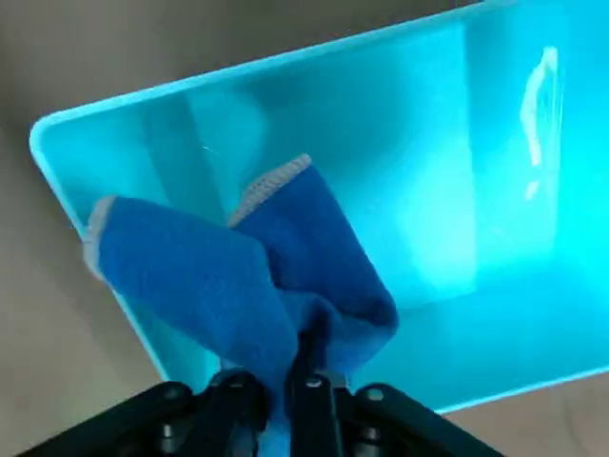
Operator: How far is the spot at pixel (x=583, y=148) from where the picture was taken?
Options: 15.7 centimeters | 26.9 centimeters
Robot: 26.9 centimeters
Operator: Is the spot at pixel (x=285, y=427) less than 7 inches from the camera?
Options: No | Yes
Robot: Yes
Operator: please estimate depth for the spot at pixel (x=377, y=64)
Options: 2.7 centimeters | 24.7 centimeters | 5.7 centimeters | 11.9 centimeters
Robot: 24.7 centimeters
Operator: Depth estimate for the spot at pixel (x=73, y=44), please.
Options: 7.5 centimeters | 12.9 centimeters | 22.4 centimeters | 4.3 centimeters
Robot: 22.4 centimeters
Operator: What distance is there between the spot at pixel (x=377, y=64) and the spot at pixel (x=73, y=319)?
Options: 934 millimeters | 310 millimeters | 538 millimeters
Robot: 310 millimeters
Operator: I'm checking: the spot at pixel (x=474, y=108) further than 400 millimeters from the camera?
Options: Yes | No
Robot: No
